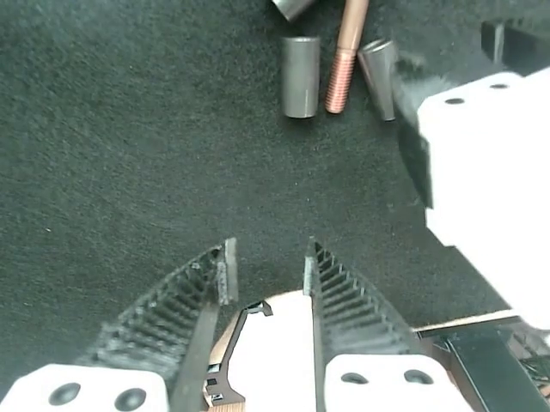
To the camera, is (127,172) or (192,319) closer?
(192,319)

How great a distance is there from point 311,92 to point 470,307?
0.18 metres

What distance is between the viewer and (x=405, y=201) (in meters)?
0.21

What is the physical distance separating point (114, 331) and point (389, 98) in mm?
155

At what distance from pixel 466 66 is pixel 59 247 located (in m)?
0.23

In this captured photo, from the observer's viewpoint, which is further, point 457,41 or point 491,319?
point 491,319

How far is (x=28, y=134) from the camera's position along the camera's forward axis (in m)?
0.20

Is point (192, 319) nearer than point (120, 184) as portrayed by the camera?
Yes

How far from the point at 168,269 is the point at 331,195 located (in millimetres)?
107

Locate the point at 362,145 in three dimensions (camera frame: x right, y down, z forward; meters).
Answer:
(0.049, -0.029, 0.200)

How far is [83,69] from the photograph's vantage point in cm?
18.1

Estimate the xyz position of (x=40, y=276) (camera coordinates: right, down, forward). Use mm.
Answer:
(-136, 46, 237)

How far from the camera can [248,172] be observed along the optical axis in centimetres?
20.6

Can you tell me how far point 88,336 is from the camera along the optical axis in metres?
0.26

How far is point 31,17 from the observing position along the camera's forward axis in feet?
0.56

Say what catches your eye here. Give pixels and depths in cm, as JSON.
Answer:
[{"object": "sleeve", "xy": [301, 76], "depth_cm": 17.1}, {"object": "bolt", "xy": [345, 56], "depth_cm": 17.2}]

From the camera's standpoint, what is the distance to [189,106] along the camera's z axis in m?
0.19

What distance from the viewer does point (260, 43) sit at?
0.18 meters
